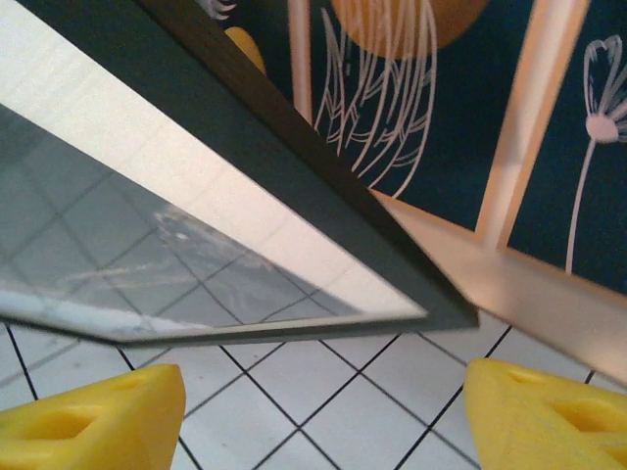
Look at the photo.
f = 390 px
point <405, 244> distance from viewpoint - 171 mm
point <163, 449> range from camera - 83 mm
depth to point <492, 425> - 79 mm
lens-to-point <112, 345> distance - 508 mm
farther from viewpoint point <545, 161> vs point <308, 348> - point <308, 348>
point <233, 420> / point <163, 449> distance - 382 mm
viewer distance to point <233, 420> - 427 mm
